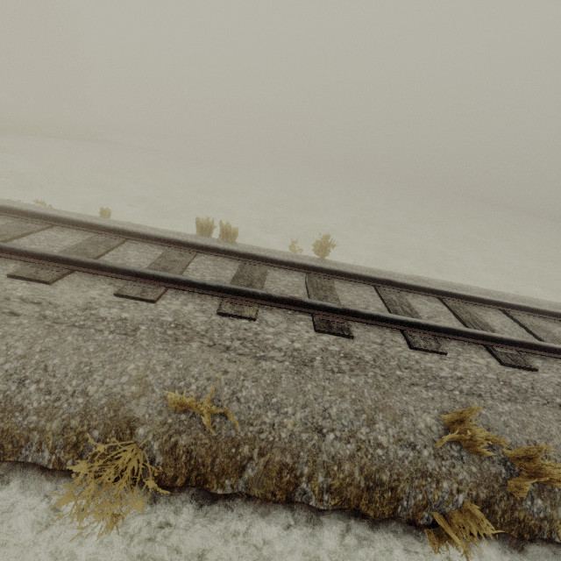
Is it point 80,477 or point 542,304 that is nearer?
point 80,477

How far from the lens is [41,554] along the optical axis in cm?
239

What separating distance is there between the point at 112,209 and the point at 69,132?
20.6 metres

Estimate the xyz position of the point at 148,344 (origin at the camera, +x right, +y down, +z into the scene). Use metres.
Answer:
(-1.58, 0.77, 3.37)

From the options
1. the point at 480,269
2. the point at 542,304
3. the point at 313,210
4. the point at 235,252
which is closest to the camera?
the point at 235,252

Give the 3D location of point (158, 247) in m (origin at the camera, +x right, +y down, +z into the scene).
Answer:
(-2.43, -0.65, 5.58)

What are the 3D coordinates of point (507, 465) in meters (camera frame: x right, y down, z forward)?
(2.39, 1.94, 2.96)

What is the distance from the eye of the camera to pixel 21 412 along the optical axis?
2.64 meters

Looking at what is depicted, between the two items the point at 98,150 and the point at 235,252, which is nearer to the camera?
the point at 235,252

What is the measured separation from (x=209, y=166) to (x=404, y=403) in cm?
2736

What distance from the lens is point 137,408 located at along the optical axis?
2.73m

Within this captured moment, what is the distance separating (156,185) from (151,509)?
16449 mm

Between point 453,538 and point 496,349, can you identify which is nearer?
point 453,538

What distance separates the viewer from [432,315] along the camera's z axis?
521 centimetres

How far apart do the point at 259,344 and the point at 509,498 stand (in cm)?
301

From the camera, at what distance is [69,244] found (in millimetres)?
4988

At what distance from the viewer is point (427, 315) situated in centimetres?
517

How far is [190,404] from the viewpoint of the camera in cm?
266

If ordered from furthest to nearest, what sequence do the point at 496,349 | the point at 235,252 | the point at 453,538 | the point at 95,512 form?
the point at 235,252, the point at 496,349, the point at 453,538, the point at 95,512

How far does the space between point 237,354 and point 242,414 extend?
794mm

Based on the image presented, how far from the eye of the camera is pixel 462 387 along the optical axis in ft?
12.2

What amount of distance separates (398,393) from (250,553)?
2233mm

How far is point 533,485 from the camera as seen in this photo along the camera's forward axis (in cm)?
288
